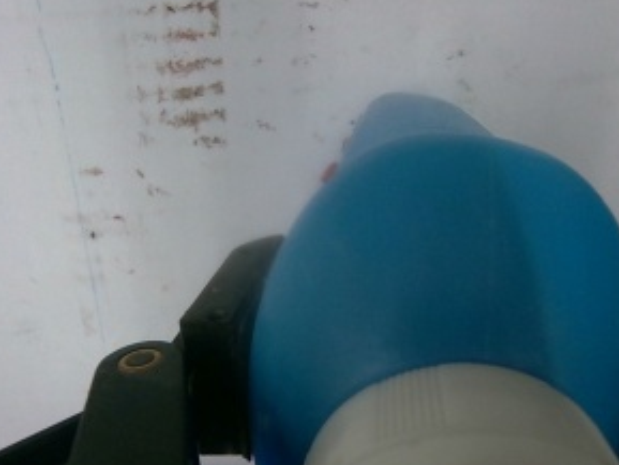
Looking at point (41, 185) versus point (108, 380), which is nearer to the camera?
point (108, 380)

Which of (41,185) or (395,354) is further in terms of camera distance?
(41,185)

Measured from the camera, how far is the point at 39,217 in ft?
0.77

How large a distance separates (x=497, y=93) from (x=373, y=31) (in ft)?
0.19

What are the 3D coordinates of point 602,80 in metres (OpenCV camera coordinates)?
(0.125, -0.065, 0.186)

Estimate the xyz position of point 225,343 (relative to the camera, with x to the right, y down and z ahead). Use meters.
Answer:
(-0.013, 0.018, 0.076)

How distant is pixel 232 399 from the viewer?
3.07 inches

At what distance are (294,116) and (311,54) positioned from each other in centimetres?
2.7

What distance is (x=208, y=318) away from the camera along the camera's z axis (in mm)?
78

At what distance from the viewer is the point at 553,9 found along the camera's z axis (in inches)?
7.15

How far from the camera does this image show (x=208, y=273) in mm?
231

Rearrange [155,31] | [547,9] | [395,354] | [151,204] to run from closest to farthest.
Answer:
[395,354] → [547,9] → [155,31] → [151,204]

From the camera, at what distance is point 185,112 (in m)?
0.21

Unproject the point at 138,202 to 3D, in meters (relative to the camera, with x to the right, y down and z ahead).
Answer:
(-0.079, -0.014, 0.226)

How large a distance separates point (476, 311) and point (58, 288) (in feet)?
0.77

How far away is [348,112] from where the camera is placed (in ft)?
0.67

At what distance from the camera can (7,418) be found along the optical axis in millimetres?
271

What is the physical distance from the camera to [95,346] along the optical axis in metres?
0.25

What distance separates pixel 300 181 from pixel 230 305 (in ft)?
0.46

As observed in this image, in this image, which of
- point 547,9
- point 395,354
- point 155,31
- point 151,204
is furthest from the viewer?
point 151,204

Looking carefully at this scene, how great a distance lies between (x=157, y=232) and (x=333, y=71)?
0.11 metres

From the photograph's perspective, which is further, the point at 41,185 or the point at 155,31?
the point at 41,185

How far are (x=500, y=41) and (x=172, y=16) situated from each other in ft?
0.45
